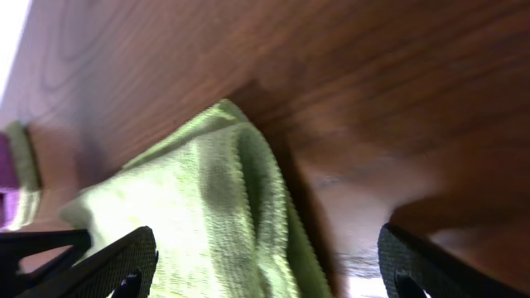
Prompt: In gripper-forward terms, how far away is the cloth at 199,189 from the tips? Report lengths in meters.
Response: 0.025 m

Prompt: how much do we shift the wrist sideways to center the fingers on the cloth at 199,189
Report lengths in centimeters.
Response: 2.7 cm to the left

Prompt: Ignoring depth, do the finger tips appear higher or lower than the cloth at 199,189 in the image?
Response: lower

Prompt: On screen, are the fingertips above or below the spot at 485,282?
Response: above

